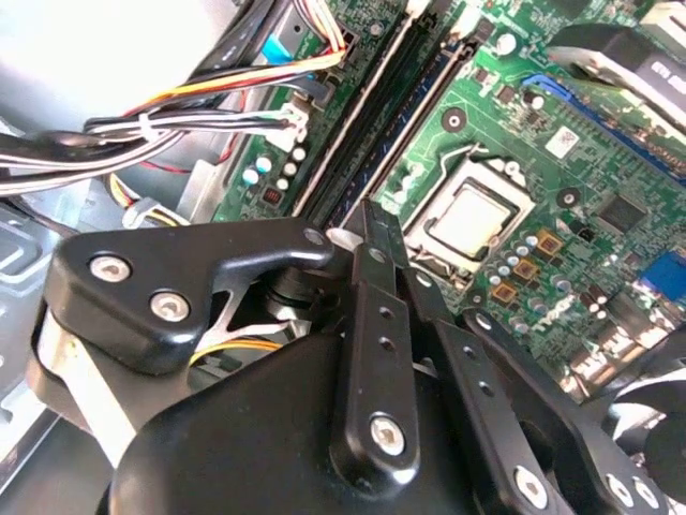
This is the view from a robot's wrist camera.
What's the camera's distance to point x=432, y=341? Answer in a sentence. It's roughly 3.9 inches from the lens.
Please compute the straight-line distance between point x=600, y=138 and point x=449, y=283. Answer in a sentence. The distance is about 4.2 inches.
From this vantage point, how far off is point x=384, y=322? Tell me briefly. Roughly 3.6 inches.
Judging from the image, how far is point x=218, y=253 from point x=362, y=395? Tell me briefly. About 1.7 inches apart.
